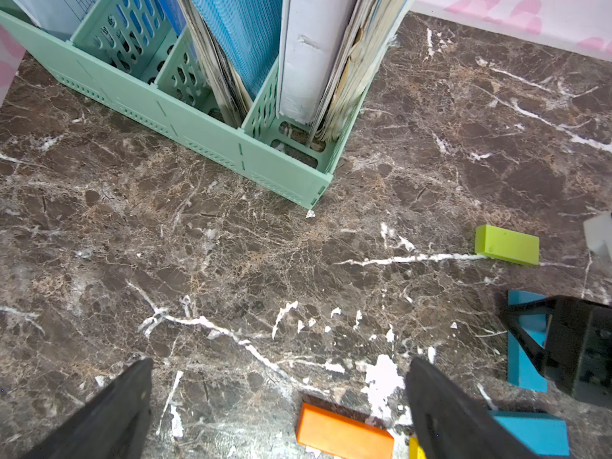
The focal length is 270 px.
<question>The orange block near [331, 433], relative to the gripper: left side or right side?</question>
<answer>Right.</answer>
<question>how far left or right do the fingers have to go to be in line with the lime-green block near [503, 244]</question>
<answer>Right: 244 mm.</answer>
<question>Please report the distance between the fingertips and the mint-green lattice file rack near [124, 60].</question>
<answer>327 mm.</answer>
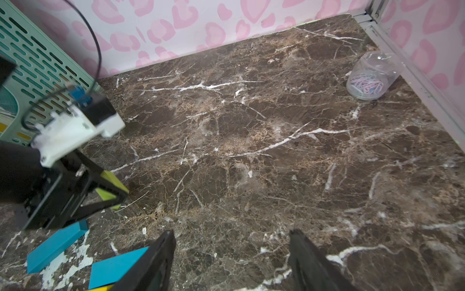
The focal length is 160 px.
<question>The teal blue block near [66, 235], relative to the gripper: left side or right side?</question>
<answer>Left.</answer>
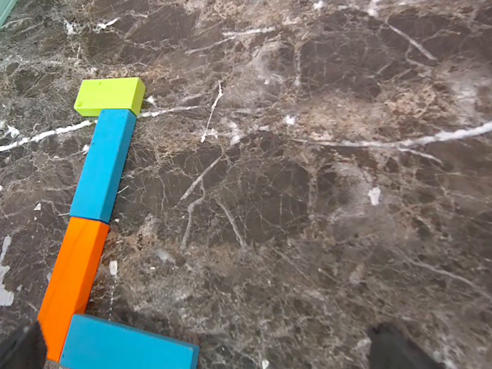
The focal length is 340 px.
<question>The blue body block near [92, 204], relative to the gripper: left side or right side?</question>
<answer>Left.</answer>
